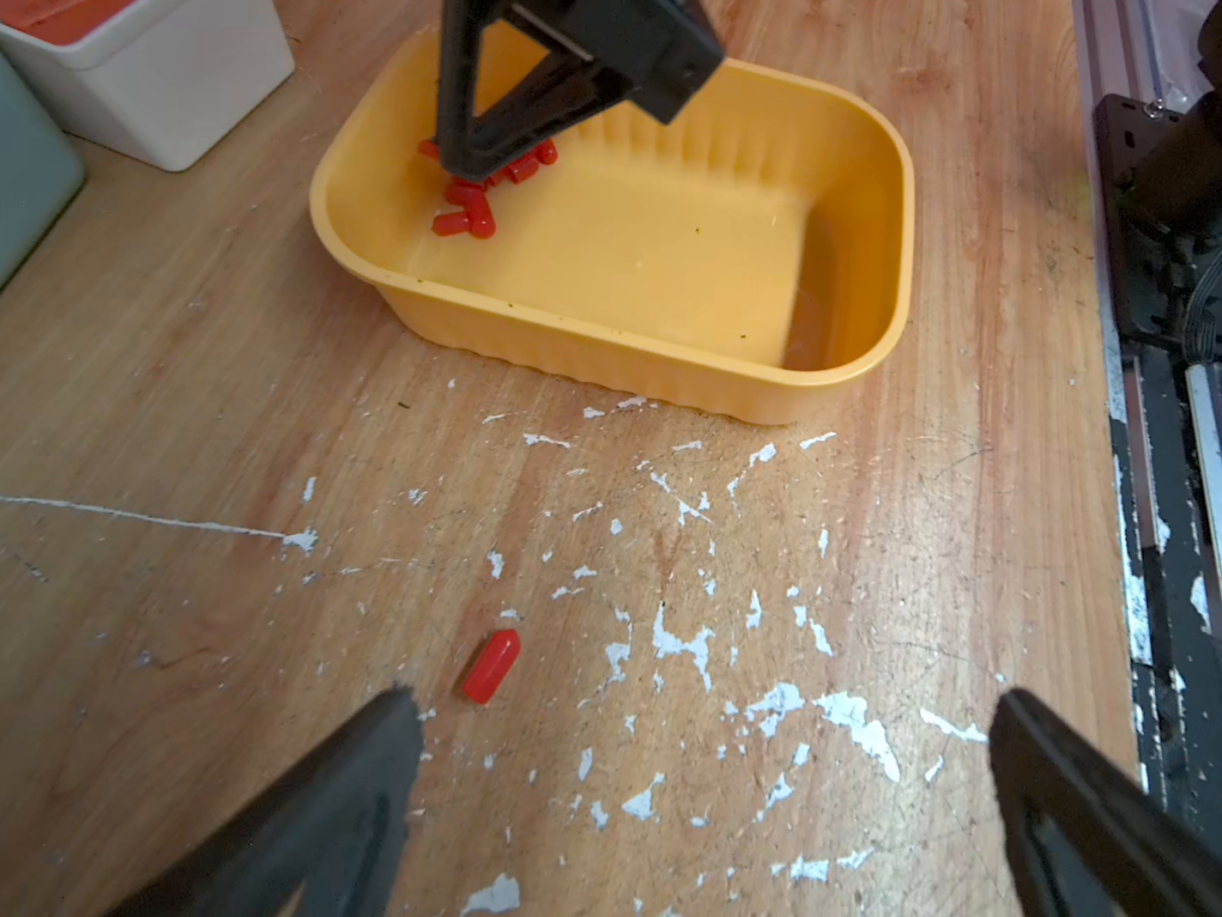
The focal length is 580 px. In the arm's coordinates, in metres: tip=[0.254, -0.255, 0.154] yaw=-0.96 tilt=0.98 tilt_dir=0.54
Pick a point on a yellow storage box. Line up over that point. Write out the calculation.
Yellow storage box: at (904, 192)
Going straight down, the gripper lands at: (662, 723)
Gap right in the image ≈ 0.104 m
Gap up in the image ≈ 0.198 m
Image right, in the arm's axes = (cos(yaw), sin(yaw)) = (cos(-0.96), sin(-0.96)) = (0.574, -0.819)
Image up, in the arm's axes = (-sin(yaw), cos(yaw)) = (0.819, 0.574)
Move = gap right × image right + gap up × image up = 0.104 × (0.574, -0.819) + 0.198 × (0.819, 0.574) = (0.222, 0.028) m
Target = tip + move = (0.254, -0.255) + (0.222, 0.028) = (0.476, -0.227) m
Length of the move = √(0.222² + 0.028²) = 0.224 m
Already lined up (within 0.02 m)? 0.224 ≥ 0.02, so no
